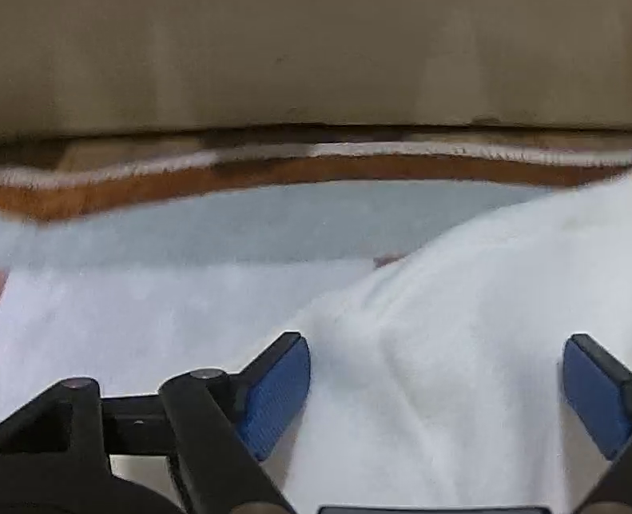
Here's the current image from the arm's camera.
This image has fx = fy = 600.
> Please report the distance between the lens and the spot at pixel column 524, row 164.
Around 23.0 cm.
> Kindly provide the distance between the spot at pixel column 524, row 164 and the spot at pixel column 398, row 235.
Around 6.7 cm.
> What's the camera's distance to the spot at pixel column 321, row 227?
Around 21.3 cm.
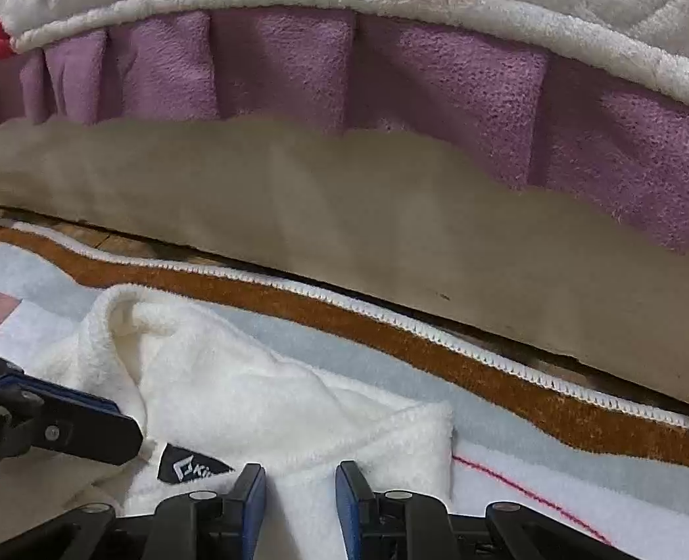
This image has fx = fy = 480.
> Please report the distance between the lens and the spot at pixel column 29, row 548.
Around 6.2 cm.
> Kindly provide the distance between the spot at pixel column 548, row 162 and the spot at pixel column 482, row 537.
Around 11.3 cm.
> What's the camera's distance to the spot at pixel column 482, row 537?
Around 8.1 cm.
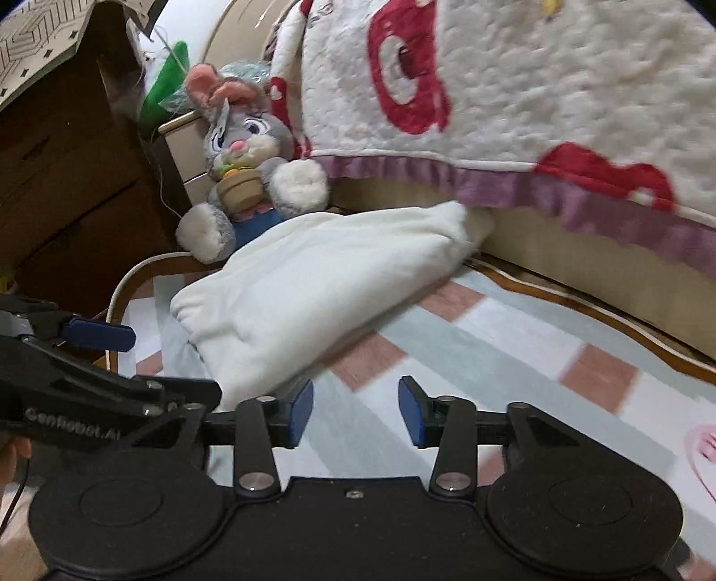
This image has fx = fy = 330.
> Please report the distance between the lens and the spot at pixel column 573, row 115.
Around 23.4 cm.
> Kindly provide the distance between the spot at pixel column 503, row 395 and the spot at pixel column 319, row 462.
Around 14.9 cm.
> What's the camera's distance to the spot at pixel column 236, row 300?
Around 35.4 cm.
